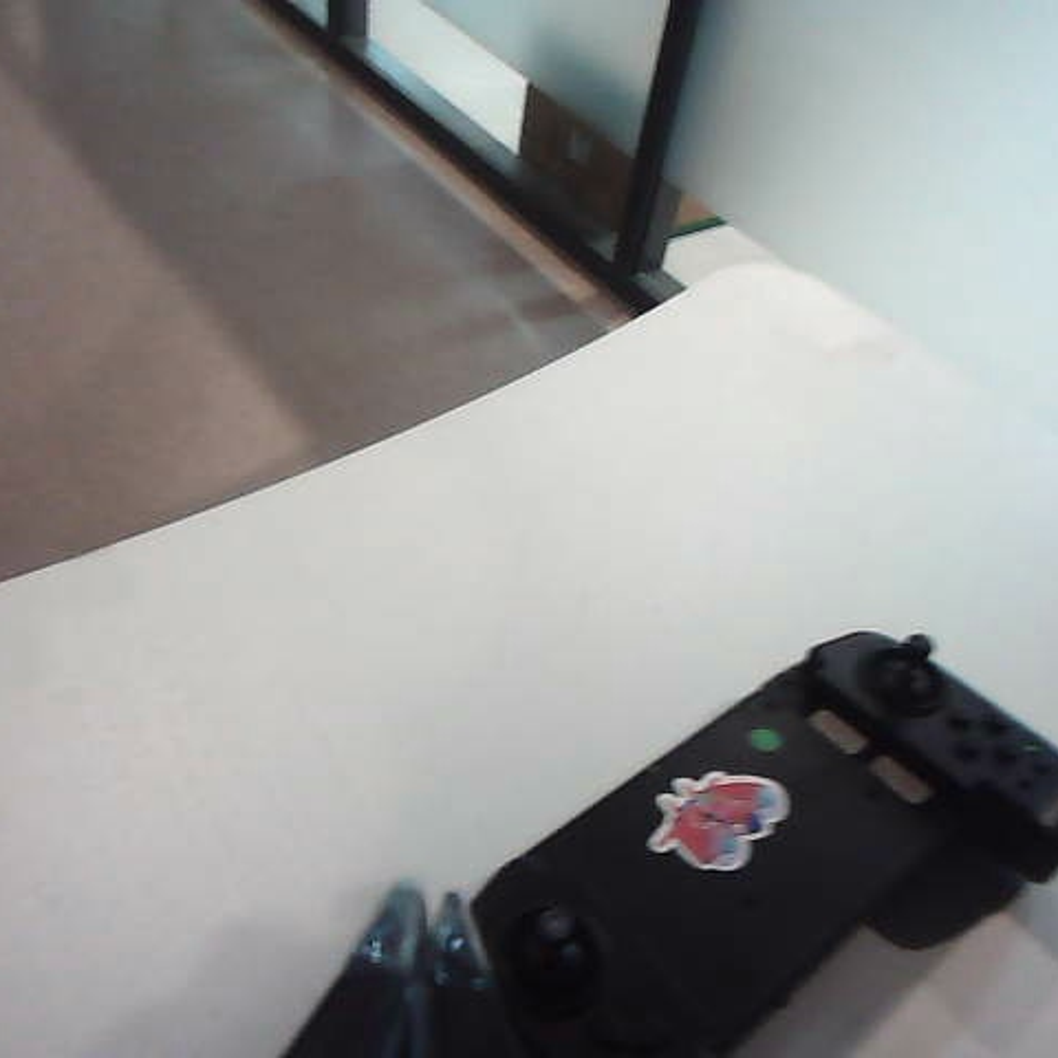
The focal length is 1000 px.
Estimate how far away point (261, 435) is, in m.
1.554
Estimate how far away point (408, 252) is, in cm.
196.3
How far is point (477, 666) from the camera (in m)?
0.395
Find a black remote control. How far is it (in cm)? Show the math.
Location: (865, 792)
Edges: (698, 732), (832, 947)
Size in the image = sqrt((832 - 698)^2 + (947 - 732)^2) = 253 px
Actual size ≈ 8.2 cm
Distance = focal length * actual size / size in the image = 1000 * 8.2 / 253 = 32.4 cm
